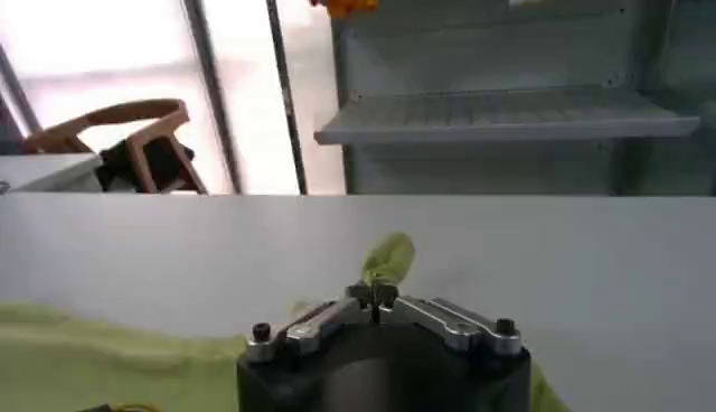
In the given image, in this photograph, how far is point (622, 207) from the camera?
1.252 feet

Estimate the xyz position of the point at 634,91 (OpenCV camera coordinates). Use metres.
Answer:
(0.786, -0.351, 1.058)

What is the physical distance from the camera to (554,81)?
3.805ft

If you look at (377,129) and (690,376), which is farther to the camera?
(377,129)

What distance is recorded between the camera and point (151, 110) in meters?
1.725

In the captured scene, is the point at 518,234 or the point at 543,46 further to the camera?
the point at 543,46

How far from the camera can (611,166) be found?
119.9cm

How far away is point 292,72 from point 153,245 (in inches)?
51.60

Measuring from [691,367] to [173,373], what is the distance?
12.48 inches

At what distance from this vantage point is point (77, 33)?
1.752m

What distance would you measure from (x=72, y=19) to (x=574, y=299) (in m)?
2.320

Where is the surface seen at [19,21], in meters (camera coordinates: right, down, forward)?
(-1.665, -0.927, 1.791)

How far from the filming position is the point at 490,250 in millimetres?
336

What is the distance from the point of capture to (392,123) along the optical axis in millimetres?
1017

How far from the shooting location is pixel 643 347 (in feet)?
0.750

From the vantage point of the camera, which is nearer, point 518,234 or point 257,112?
point 518,234

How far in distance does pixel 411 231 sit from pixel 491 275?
0.101 m
